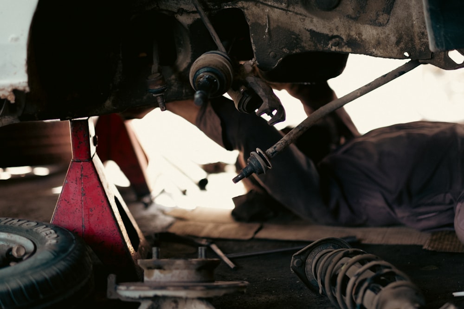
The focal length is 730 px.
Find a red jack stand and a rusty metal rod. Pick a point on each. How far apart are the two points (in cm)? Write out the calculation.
Red jack stand: pixel (98, 207), depth ≈ 153.4 cm
Rusty metal rod: pixel (321, 114), depth ≈ 142.9 cm
Gap in the image plane ≈ 49.7 cm
Depth gap = 153.4 - 142.9 = 10.5 cm
Distance = sqrt(gap in the image plane^2 + depth gap^2) = sqrt(49.7^2 + 10.5^2) = 50.8 cm
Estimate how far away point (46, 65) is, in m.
1.41
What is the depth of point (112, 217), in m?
1.53
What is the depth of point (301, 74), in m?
1.80
